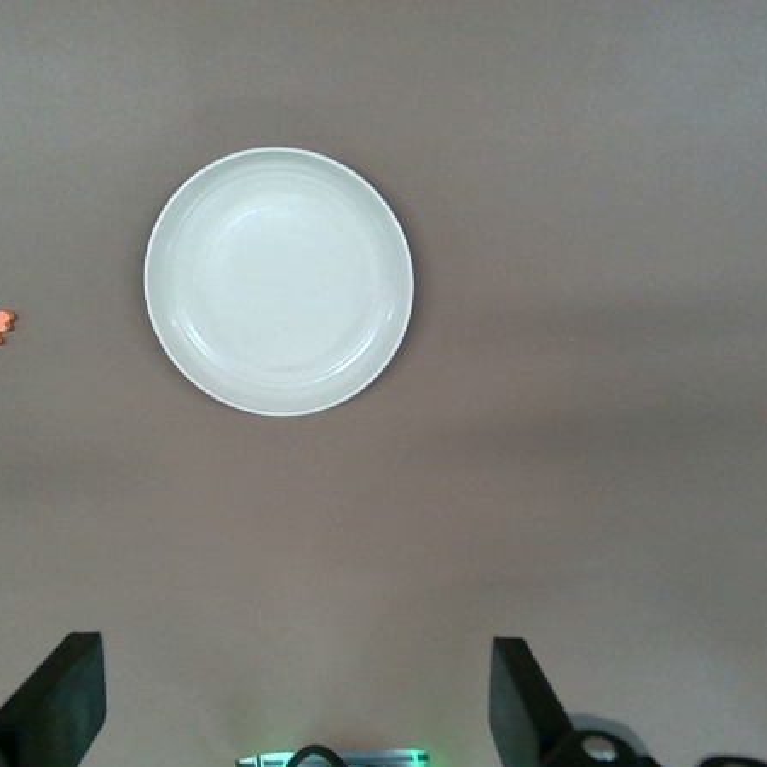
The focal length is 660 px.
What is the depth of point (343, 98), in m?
0.466
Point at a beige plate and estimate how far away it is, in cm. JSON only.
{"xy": [278, 283], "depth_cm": 50.5}
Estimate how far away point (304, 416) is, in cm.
54.7
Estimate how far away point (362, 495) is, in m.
0.572
